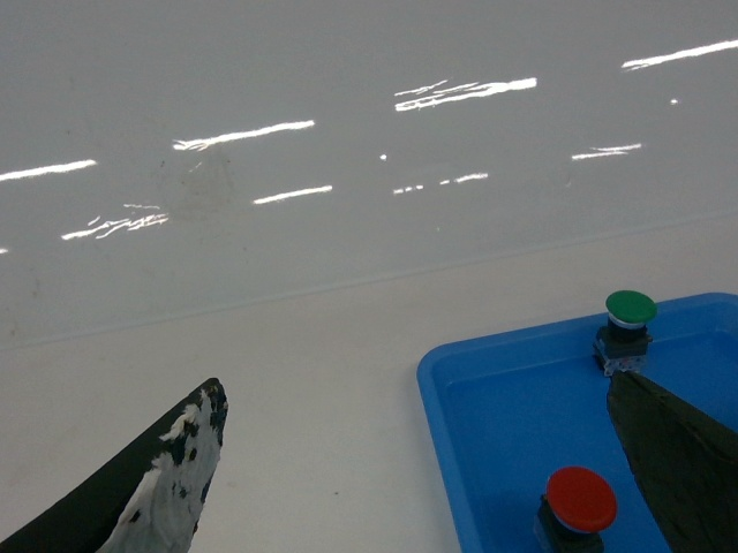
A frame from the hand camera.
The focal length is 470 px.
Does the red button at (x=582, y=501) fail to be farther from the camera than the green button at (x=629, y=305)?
yes
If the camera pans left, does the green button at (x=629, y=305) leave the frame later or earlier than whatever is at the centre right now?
earlier
